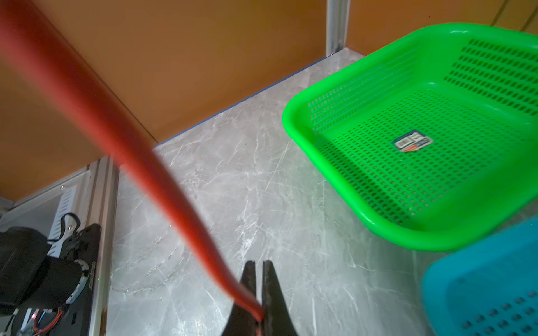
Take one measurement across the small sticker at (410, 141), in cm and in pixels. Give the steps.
Actual size ≈ 5.3 cm
Edge pixels: (397, 148), (424, 135)
Size in pixels = √((424 - 397)² + (148 - 135)²) = 30 px
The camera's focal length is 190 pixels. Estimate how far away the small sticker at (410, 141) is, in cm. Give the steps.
Distance from the camera = focal length · actual size / size in pixels = 190 · 5.3 / 30 = 33.6 cm
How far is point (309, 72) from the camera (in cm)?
53.5
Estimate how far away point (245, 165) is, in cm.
39.2
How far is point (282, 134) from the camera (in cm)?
41.9
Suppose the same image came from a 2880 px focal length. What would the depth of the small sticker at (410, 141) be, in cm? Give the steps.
Distance from the camera = focal length · actual size / size in pixels = 2880 · 5.3 / 30 = 508.8 cm
